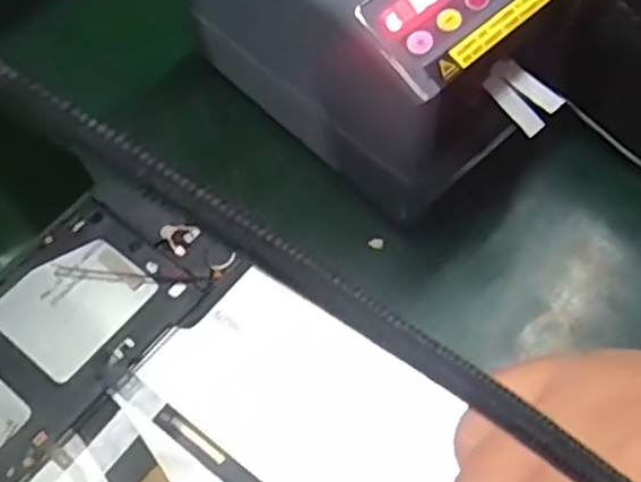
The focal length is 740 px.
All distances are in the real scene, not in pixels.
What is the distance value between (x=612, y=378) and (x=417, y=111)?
15.7cm

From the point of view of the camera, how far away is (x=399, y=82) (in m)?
0.291

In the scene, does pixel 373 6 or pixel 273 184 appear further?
pixel 273 184

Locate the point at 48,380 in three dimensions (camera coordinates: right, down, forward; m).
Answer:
(-0.082, 0.042, 0.243)

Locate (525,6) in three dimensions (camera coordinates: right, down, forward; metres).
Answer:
(0.086, -0.098, 0.295)

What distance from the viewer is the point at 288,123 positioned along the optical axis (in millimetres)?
416

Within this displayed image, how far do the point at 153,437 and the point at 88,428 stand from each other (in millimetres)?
20

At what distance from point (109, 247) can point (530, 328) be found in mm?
203

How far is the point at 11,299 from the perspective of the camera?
0.259 m

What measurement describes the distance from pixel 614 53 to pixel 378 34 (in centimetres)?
15.4

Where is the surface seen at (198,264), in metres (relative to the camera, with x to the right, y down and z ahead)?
(-0.039, 0.007, 0.252)

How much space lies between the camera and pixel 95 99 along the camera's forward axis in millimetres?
559

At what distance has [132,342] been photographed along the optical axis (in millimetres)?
243

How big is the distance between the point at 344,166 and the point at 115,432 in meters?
0.202

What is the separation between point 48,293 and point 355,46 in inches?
5.82

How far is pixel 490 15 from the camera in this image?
0.958 ft

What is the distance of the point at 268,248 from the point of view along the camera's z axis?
0.313 feet

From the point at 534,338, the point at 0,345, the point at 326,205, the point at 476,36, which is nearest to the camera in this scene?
the point at 0,345

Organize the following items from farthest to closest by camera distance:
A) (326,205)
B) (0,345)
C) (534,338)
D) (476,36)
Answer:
(326,205)
(534,338)
(476,36)
(0,345)

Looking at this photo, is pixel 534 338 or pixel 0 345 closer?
pixel 0 345

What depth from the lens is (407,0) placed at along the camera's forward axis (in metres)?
0.291

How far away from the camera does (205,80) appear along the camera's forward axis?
46.3cm

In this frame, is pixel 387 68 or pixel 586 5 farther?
pixel 586 5
